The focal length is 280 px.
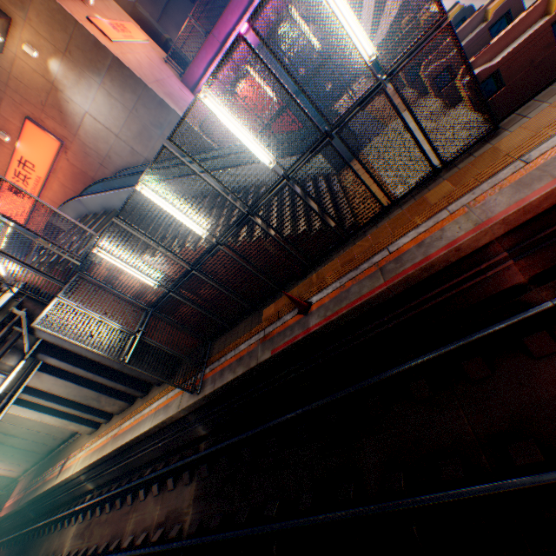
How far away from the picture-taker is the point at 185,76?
51.8 feet

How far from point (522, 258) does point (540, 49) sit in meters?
3.94

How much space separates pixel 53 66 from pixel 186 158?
6.36m

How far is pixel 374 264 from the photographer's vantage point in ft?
21.0

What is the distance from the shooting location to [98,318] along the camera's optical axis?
8.24m

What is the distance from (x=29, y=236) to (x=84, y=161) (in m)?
9.40

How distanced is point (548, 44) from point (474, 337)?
559 cm

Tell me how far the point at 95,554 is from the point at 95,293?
34.1 feet

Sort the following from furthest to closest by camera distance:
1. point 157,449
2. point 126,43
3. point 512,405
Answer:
point 126,43
point 157,449
point 512,405

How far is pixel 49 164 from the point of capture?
1462 cm

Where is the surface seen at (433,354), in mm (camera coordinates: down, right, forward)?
(1431, 2887, 5176)

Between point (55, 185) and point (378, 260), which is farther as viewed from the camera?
point (55, 185)

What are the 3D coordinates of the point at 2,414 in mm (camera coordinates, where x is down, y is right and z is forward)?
(4633, -9341, 9414)

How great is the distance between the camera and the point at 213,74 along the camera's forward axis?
5234 mm

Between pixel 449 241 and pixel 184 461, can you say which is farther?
pixel 184 461

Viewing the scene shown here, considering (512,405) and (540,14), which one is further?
(540,14)

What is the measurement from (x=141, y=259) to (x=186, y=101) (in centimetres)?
1110

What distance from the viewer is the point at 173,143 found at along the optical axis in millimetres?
6031

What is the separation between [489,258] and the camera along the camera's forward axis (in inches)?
205

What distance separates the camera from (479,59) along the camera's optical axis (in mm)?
5441

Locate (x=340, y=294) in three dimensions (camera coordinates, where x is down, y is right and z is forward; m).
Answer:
(0.39, 1.50, 6.72)

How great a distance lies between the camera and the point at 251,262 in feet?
26.5

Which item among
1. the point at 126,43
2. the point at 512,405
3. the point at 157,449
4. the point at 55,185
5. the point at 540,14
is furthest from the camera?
the point at 55,185
